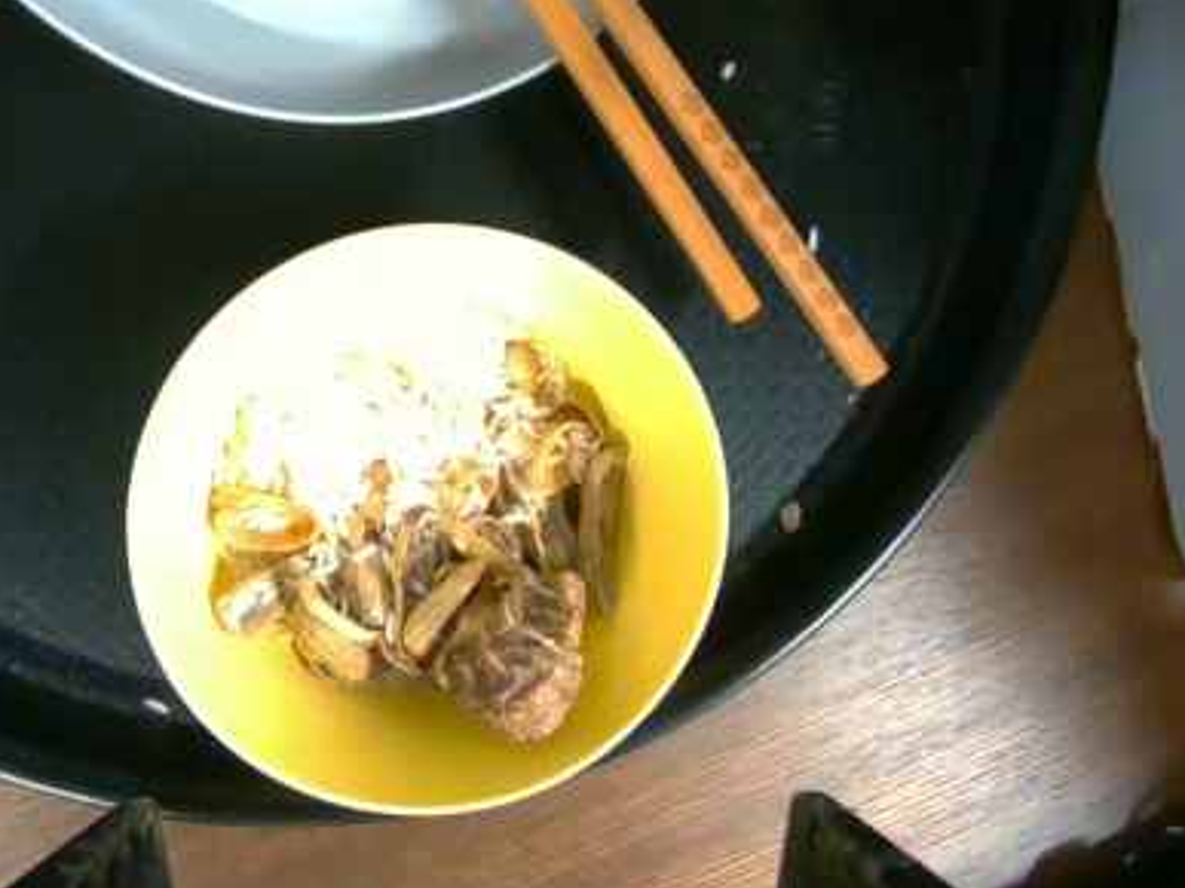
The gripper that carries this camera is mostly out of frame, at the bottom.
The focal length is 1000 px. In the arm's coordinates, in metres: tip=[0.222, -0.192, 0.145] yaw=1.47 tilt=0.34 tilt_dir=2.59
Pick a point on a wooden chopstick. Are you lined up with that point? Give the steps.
Wooden chopstick: at (592, 71)
Spot straight below the gripper: (389, 561)
Error right in the image ~ 0.042 m
Error up in the image ~ 0.105 m
Image right, in the arm's axes = (cos(yaw), sin(yaw)) = (cos(1.47), sin(1.47)) = (0.101, 0.995)
Image up, in the arm's axes = (-sin(yaw), cos(yaw)) = (-0.995, 0.101)
Move = error right * image right + error up * image up = 0.042 * (0.101, 0.995) + 0.105 * (-0.995, 0.101) = (-0.100, 0.052) m
New position = tip + move = (0.222, -0.192) + (-0.100, 0.052) = (0.122, -0.140) m
Distance to move = sqrt((-0.100)**2 + 0.052**2) = 0.113 m
Lined up (within 0.02 m)? 0.113 >= 0.02, so no
